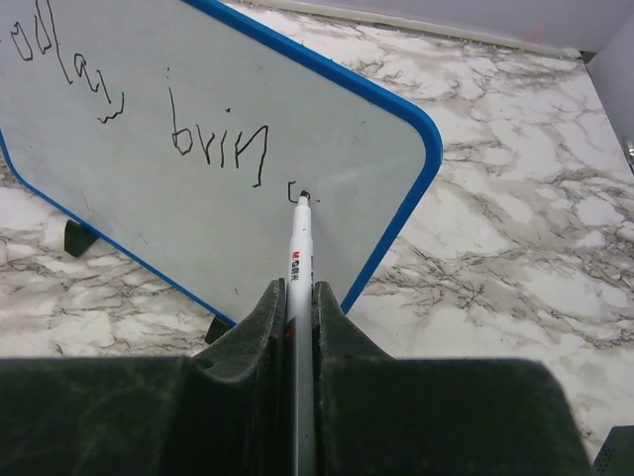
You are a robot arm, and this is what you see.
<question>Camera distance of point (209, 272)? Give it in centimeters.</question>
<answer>27.0 centimeters</answer>
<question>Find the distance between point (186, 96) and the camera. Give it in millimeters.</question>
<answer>191 millimeters</answer>
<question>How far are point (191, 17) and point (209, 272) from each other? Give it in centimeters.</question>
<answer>15.9 centimeters</answer>
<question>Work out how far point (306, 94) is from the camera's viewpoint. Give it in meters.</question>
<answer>0.161 meters</answer>
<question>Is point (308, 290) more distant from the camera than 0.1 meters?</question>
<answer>yes</answer>
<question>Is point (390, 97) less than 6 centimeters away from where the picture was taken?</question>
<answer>no</answer>
